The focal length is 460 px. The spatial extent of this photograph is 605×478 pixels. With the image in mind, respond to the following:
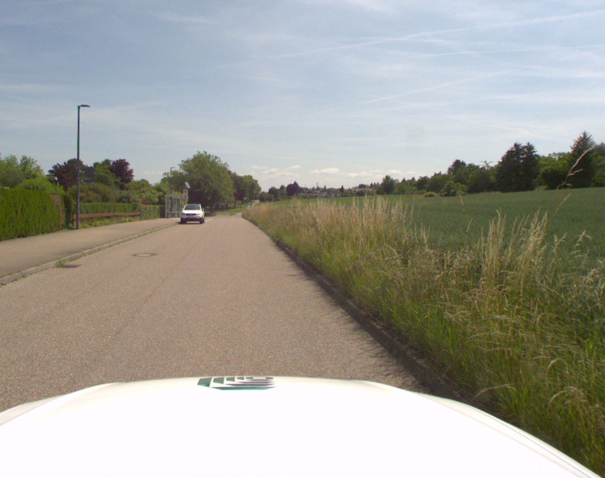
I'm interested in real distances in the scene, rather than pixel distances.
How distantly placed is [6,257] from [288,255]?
757 centimetres

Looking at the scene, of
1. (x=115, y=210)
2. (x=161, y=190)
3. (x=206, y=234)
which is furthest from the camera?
(x=161, y=190)

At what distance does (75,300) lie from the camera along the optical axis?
7089 millimetres

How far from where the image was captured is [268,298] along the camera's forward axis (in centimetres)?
751

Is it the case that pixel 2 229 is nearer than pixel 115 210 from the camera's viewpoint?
Yes

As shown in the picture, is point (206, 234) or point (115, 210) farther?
point (115, 210)

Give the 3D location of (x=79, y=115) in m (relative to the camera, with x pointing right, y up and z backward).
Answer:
(-11.21, 6.00, -21.15)

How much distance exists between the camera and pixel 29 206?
1646cm

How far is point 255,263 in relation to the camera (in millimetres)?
11564

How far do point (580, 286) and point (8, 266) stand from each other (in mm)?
10452

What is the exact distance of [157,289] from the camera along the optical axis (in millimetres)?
7999

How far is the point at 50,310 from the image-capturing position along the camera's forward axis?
20.6ft

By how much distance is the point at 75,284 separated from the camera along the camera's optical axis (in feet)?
27.6

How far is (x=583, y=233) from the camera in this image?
28.7 feet

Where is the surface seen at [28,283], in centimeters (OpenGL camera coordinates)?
(-527, -87, -823)

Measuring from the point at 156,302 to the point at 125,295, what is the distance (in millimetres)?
803

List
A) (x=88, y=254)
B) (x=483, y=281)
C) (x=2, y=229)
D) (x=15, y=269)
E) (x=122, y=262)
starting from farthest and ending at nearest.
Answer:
(x=2, y=229) > (x=88, y=254) > (x=122, y=262) > (x=15, y=269) > (x=483, y=281)

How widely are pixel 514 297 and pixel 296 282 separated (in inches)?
223

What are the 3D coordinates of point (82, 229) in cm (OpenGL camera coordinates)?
(-1143, 45, -2240)

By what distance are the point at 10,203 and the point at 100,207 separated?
11.8 meters

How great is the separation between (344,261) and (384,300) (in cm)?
208

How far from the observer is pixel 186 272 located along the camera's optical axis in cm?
1011
